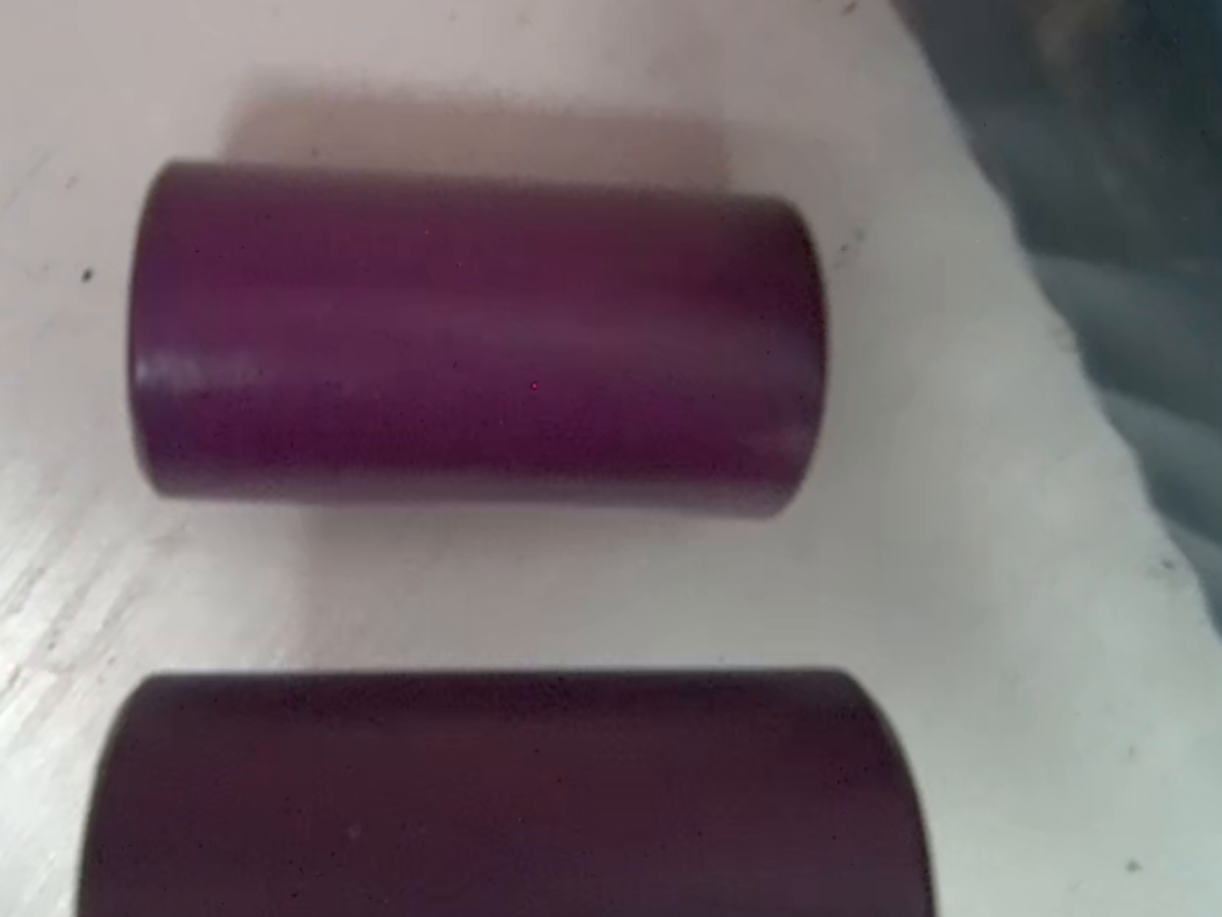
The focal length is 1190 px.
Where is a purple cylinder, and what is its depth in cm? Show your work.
Position in the image: (429, 889)
Endpoints: (81, 893), (930, 887)
Span in pixels = √((930 - 81)² + (893 - 887)²) = 849 px
Real span ≈ 6.0 cm
Depth = focal length · real span / span in pixels = 1190 · 6.0 / 849 = 8.4 cm
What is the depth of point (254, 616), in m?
0.13
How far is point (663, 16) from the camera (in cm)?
12.6
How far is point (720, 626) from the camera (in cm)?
13.5
